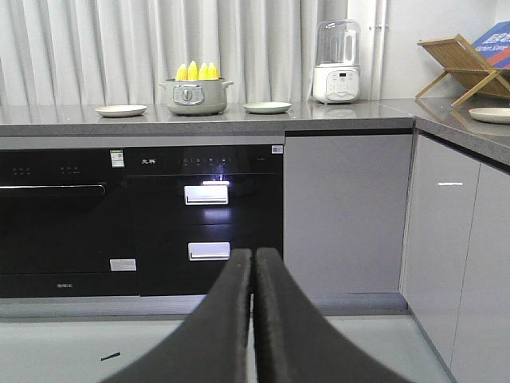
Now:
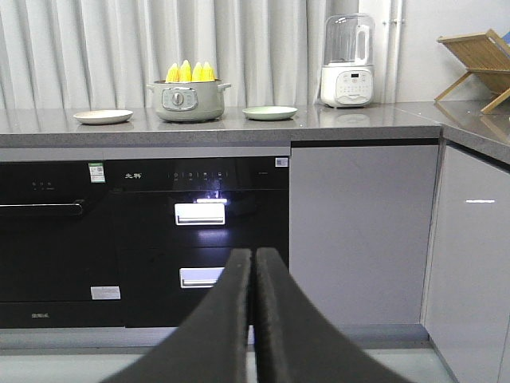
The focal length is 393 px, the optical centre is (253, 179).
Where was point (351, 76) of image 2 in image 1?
[340, 75]
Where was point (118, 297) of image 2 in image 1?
[134, 268]
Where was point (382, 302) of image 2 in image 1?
[366, 273]
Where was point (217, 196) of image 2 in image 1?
[221, 179]
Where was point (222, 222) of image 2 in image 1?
[226, 202]
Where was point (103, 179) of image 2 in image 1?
[122, 164]
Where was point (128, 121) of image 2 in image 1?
[142, 115]
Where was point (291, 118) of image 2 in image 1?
[285, 112]
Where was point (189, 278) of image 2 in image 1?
[196, 252]
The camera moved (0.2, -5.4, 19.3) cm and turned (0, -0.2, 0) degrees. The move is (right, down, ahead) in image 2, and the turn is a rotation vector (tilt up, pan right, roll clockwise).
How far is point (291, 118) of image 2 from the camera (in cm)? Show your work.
Match in image 1: (285, 112)
Lens distortion: small
Corrected for the turn = (285, 112) rotated by (0, 0.2, 0) degrees = (286, 112)
Shift in y = 112 − 118 = -6 px, too small to triangulate
Depth by eye ≈ 139.4 cm
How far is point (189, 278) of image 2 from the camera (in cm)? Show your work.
Match in image 1: (196, 252)
Lens distortion: small
Corrected for the turn = (196, 252) rotated by (0, 0.2, 0) degrees = (197, 252)
Shift in y = 252 − 278 = -26 px
Pixels from centre = 252 − 179 = 73 px
Depth = (focal length × move down − pixels from centre × move ahead) ÷ shift = (393 × (-5.4) − 73 × 19.3) ÷ (-26) = (-2122.2 − 1408.9) ÷ (-26) = -3531.1 ÷ (-26) = 135.8 cm
